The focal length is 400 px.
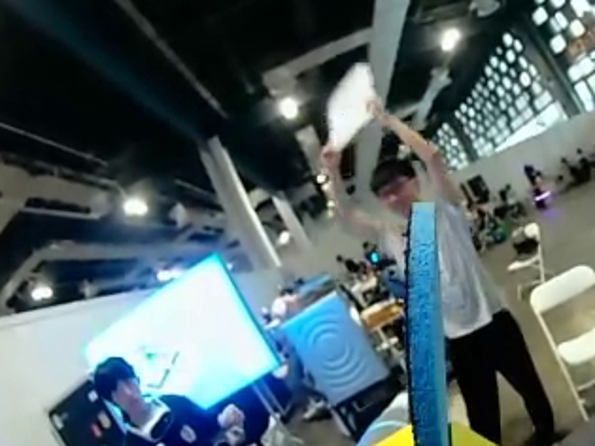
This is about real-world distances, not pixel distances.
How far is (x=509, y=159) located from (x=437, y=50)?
104.11 inches

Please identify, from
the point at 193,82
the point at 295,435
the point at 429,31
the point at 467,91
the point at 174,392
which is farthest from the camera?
the point at 467,91

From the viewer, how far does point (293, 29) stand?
18.578ft

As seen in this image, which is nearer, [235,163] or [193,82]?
[193,82]

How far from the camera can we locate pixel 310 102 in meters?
7.235

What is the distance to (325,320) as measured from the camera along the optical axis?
3.252 meters

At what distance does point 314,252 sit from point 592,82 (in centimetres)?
616.4

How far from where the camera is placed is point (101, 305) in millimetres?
3820

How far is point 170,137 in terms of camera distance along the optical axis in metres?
6.405

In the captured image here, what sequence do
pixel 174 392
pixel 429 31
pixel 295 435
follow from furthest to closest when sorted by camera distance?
pixel 429 31 → pixel 295 435 → pixel 174 392

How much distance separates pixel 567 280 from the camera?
74.54 inches

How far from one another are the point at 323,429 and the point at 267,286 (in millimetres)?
2908

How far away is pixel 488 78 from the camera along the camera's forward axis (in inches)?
270.50

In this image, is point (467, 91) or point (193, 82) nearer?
point (193, 82)

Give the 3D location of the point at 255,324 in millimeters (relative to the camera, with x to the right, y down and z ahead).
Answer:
(-226, 494, 1975)

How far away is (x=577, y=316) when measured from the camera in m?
2.818

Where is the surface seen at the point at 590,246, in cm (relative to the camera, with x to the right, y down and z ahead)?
(380.2, 22.5, 419.8)

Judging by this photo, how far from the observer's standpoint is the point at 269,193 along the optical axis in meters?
7.907

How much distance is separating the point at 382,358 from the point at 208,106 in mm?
5055

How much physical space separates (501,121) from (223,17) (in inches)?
213.71

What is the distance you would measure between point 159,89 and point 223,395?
16.062 ft

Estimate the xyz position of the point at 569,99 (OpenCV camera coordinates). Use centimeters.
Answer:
(495.6, -262.6, 611.0)

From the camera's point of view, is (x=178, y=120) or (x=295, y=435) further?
(x=178, y=120)
